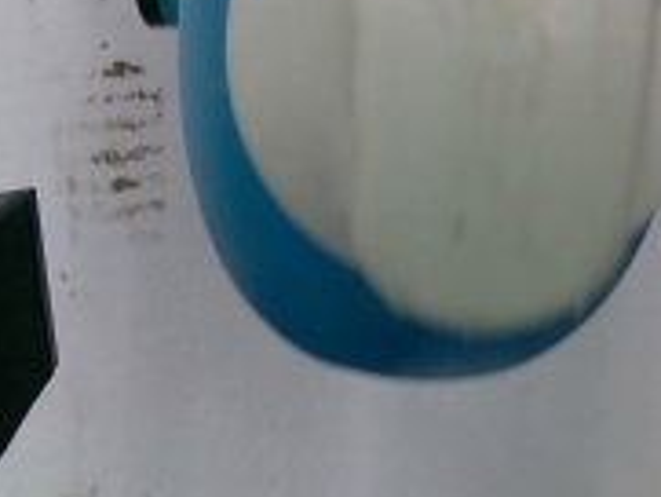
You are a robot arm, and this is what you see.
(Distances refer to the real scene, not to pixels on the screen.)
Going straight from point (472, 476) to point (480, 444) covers 0.5 in.
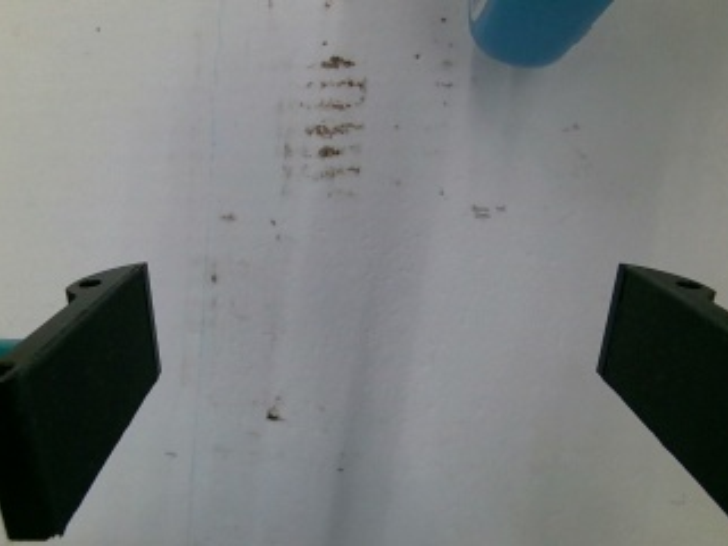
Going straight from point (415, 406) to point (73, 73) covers 9.8 in.
